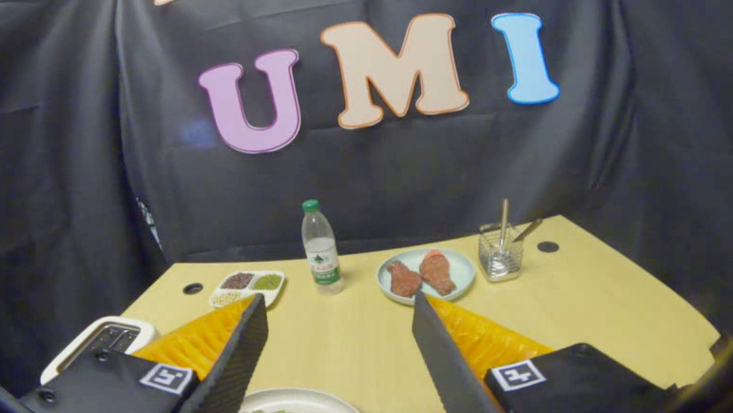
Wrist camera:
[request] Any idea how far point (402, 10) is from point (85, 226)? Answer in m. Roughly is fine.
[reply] approx. 1.15 metres
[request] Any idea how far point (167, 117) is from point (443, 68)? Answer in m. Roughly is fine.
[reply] approx. 0.83 metres
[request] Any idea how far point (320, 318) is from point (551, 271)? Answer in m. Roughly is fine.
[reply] approx. 0.50 metres
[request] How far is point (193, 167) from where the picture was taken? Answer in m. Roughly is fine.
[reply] approx. 0.84 metres
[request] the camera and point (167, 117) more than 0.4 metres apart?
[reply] yes
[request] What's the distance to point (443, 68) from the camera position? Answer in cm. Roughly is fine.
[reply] approx. 74 centimetres
